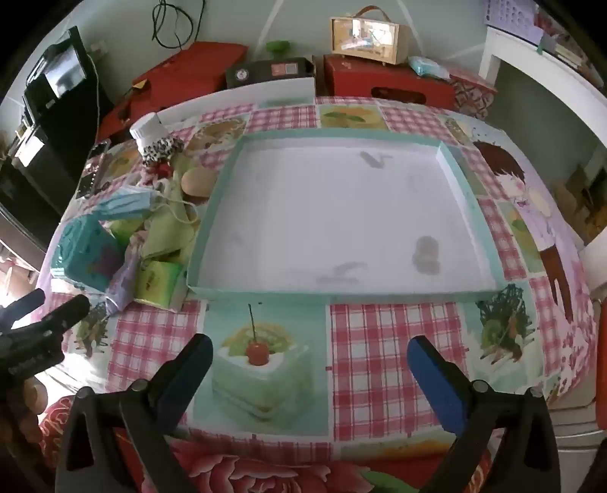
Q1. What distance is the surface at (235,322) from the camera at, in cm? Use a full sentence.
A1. Measured from the camera, the surface at (235,322) is 19.5 cm away.

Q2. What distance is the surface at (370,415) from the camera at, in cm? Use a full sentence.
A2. Measured from the camera, the surface at (370,415) is 14.8 cm away.

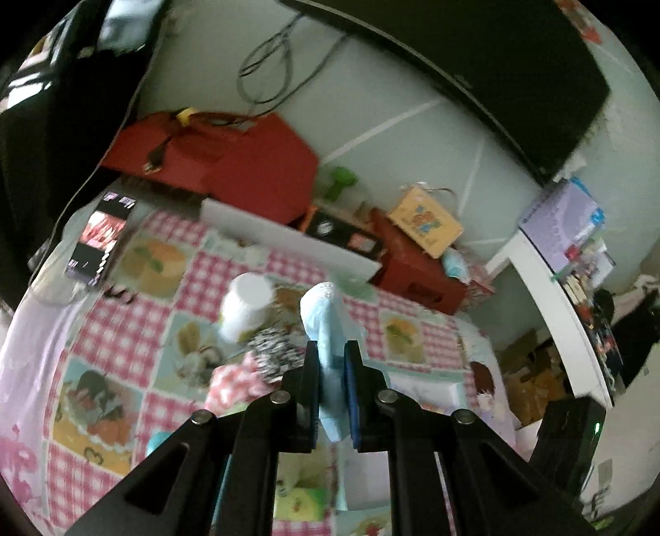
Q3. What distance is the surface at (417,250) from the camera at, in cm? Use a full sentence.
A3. Measured from the camera, the surface at (417,250) is 71.3 cm away.

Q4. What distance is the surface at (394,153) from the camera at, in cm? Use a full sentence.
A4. Measured from the camera, the surface at (394,153) is 66.0 cm away.

